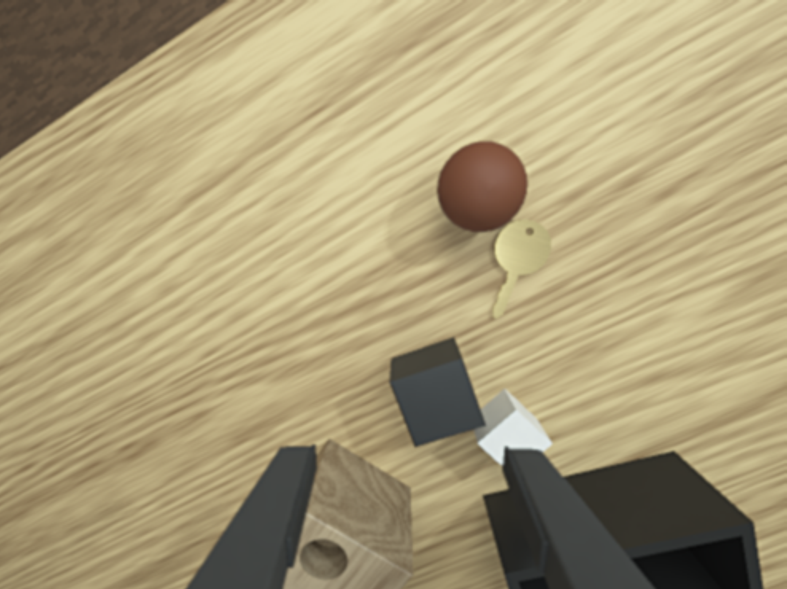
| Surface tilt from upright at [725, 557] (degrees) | 0 |
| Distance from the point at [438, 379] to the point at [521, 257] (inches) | 3.0 |
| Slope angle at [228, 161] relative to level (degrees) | 0 |
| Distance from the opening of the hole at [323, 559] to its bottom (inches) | 0.8 |
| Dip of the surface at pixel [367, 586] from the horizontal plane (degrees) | 0 |
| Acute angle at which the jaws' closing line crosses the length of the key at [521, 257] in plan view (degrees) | 88 |
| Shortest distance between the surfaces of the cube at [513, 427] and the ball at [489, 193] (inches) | 3.5 |
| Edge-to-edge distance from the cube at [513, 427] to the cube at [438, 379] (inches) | 0.3 |
